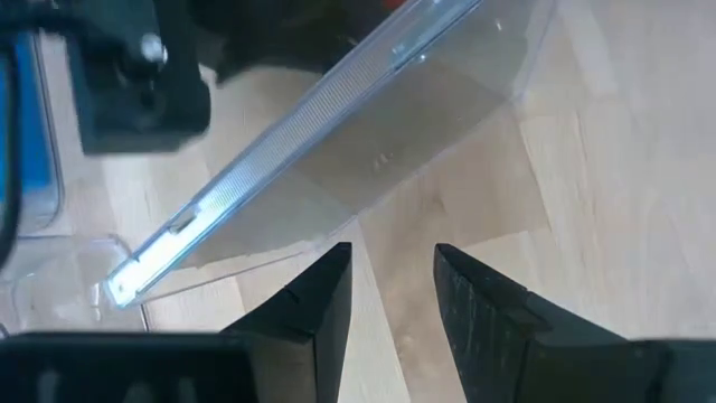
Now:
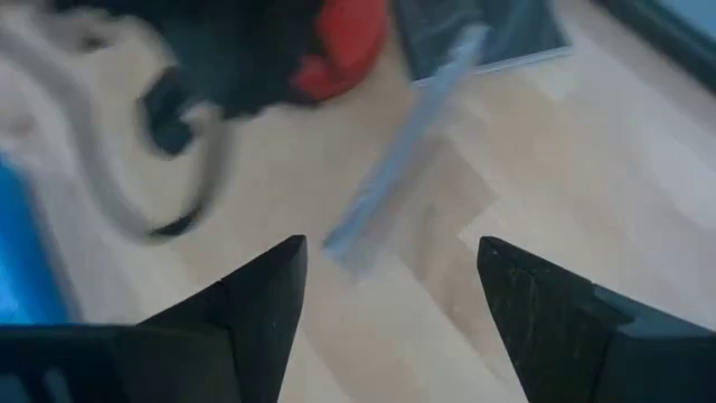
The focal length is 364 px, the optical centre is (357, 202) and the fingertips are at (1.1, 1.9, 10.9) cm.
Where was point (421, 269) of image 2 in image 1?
[386, 276]
